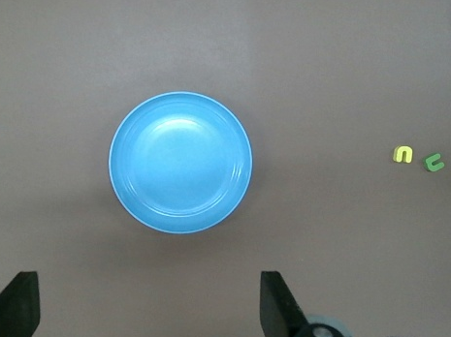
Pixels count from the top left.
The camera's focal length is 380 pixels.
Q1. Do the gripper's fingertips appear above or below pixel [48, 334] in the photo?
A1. above

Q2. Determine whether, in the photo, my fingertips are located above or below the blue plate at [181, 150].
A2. below

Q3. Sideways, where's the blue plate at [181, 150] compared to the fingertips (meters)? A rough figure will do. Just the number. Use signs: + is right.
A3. 0.02

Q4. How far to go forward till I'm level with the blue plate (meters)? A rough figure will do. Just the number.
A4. 0.38

